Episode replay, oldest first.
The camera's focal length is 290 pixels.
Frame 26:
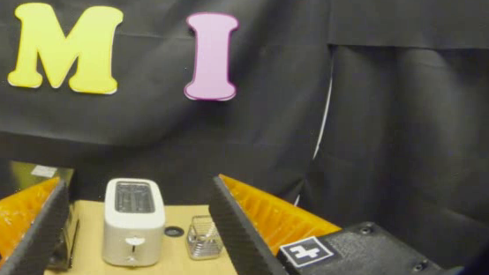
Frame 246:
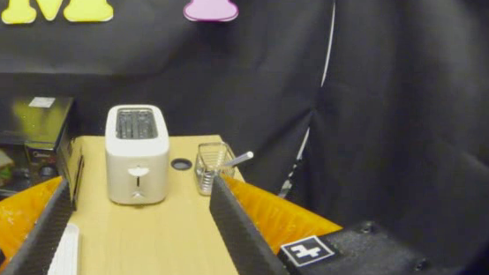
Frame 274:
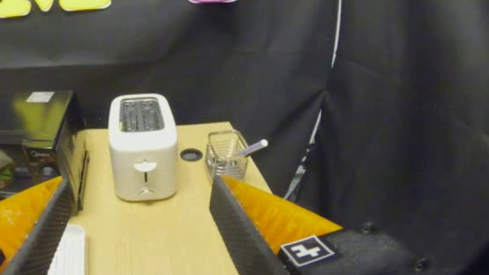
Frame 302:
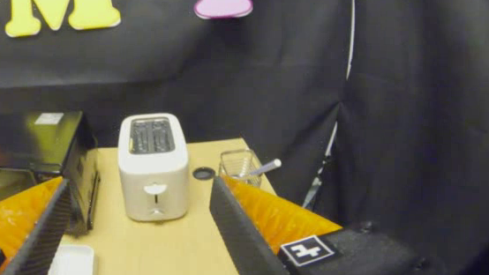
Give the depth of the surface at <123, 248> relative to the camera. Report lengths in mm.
roughly 439 millimeters

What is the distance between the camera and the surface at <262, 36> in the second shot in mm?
roughly 842 millimeters

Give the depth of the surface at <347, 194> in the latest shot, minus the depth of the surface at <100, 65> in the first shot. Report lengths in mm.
278 millimeters

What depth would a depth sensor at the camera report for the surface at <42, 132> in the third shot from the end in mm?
roughly 377 millimeters

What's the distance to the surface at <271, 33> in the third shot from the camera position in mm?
roughly 816 millimeters

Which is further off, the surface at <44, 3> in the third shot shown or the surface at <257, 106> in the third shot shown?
the surface at <257, 106> in the third shot shown

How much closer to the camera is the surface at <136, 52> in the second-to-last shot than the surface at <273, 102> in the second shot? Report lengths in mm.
279 millimeters

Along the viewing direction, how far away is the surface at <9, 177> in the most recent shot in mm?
roughly 310 millimeters

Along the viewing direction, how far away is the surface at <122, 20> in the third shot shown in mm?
roughly 631 millimeters

